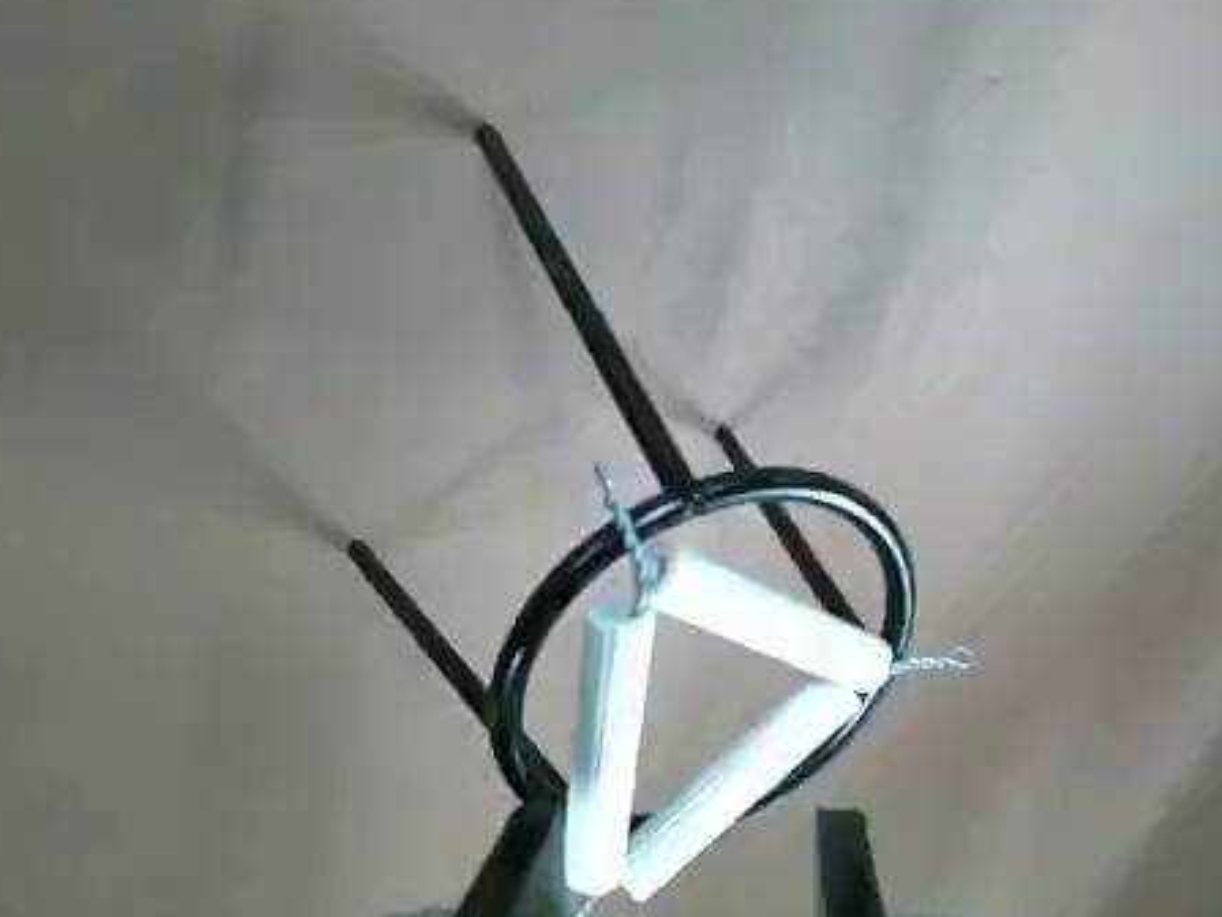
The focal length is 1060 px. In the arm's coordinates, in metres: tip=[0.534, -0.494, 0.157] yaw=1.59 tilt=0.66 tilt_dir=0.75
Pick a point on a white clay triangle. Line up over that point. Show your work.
White clay triangle: pixel (748, 623)
Spot straight below the gripper: (445, 411)
Gap right in the picture ≈ 0.022 m
Gap up in the picture ≈ 0.019 m (measured in the arm's xy plane; from this camera angle, the point appears below the landing spot)
Picture right, in the arm's axes = (cos(yaw), sin(yaw)) = (cos(1.59), sin(1.59)) = (-0.019, 1.000)
Picture up, in the arm's axes = (-sin(yaw), cos(yaw)) = (-1.000, -0.019)
Move = gap right × picture right + gap up × picture up = 0.022 × (-0.019, 1.000) + 0.019 × (-1.000, -0.019) = (-0.019, 0.022) m
Goal = tip + move = (0.534, -0.494) + (-0.019, 0.022) = (0.515, -0.472) m
Distance to move = √((-0.019)² + 0.022²) = 0.029 m
Already lined up (within 0.02 m)? 0.029 ≥ 0.02, so no
